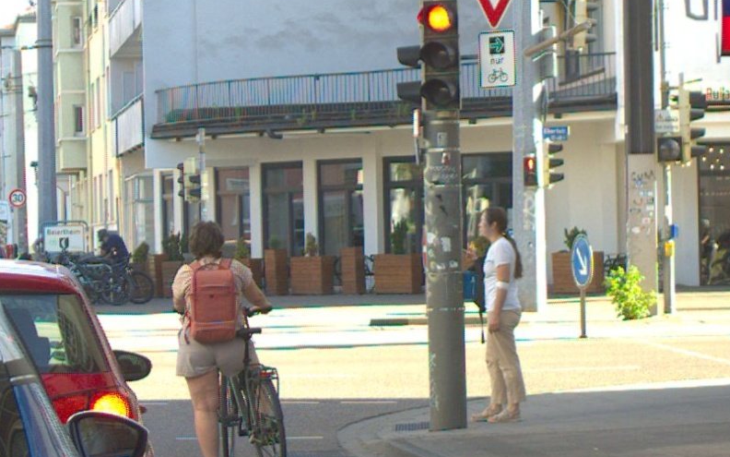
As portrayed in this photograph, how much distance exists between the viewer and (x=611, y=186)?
223ft

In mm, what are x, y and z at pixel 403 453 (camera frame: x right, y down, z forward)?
(269, 1581, 22361)

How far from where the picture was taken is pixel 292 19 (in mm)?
74111

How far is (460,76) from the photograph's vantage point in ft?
245

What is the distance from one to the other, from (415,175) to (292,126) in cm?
315

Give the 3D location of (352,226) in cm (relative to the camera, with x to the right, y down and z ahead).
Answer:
(-29, -4, 7238)

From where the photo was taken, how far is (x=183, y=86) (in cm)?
7398

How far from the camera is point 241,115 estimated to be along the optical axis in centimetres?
7392

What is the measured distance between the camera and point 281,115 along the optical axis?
7398cm

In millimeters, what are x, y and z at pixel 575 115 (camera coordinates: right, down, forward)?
(4277, -2271, 64634)

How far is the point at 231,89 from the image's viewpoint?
73.9 meters

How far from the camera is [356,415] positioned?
26.3 metres

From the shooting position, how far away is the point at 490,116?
65810mm
